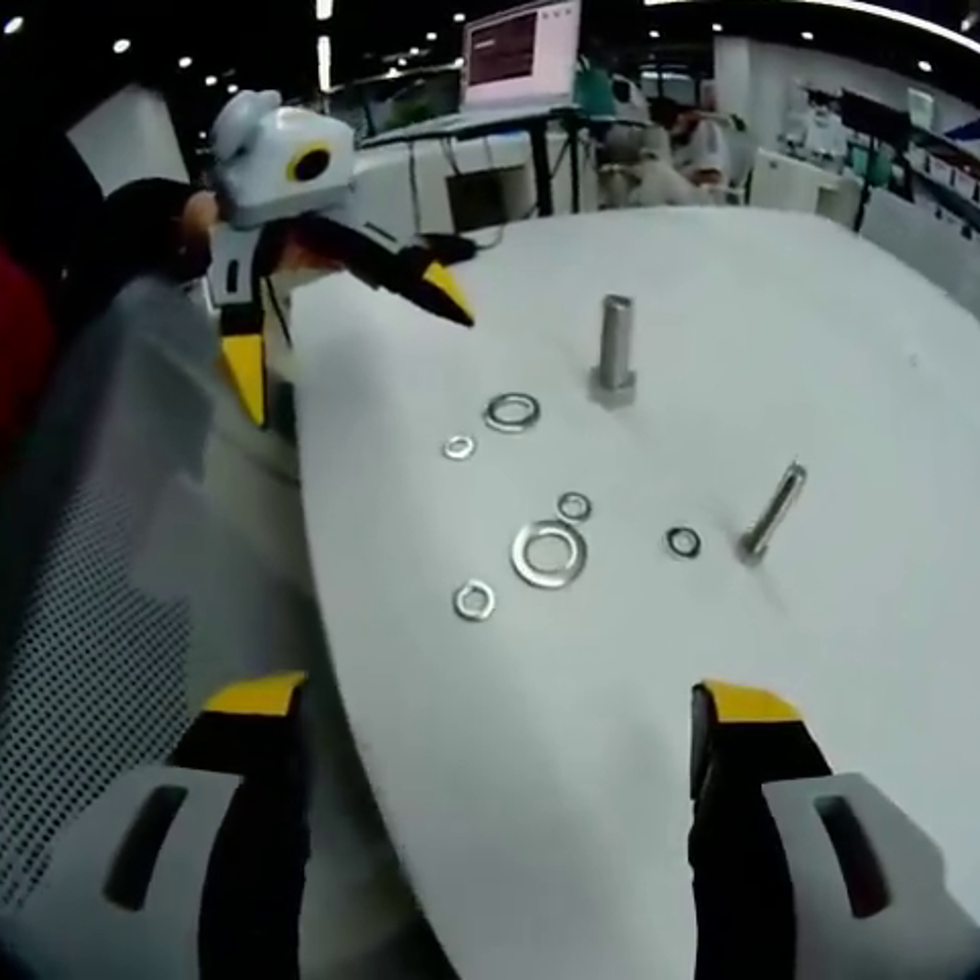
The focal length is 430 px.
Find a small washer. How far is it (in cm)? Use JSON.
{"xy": [511, 413], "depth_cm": 26.7}
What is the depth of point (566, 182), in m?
1.707
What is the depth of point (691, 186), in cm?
152.7
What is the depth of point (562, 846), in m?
0.123
